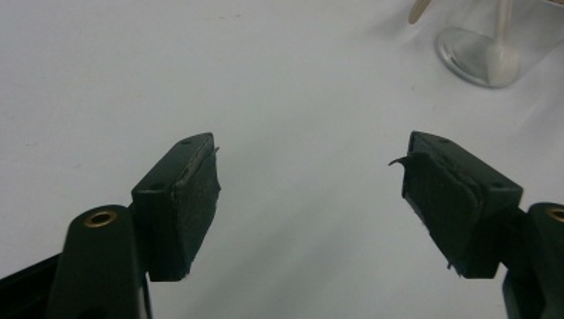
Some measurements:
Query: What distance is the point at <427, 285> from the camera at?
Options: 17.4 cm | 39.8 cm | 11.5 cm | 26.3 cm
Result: 17.4 cm
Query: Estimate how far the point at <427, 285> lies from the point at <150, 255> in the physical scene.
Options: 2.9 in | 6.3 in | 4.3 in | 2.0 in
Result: 6.3 in
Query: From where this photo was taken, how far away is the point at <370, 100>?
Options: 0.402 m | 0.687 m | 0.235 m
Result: 0.235 m
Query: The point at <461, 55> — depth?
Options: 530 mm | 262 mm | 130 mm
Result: 262 mm
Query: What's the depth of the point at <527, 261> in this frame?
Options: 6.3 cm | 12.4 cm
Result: 6.3 cm
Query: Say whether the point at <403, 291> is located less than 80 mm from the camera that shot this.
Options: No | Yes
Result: No
